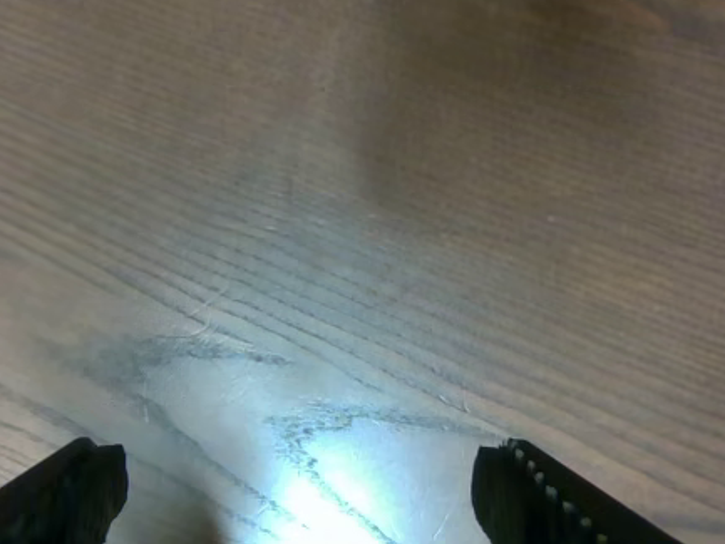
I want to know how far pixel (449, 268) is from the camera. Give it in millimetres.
approx. 245 mm

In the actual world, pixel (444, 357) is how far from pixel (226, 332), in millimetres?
approx. 101 mm

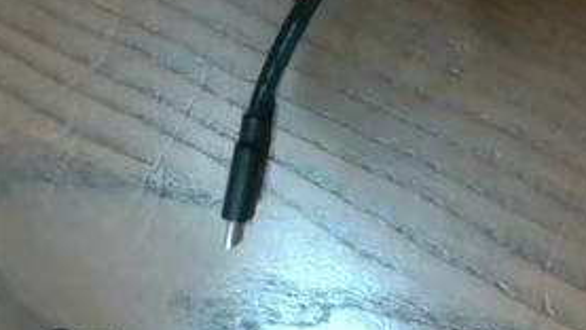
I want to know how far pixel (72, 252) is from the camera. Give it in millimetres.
approx. 183 mm

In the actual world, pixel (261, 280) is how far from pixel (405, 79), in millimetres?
approx. 63 mm

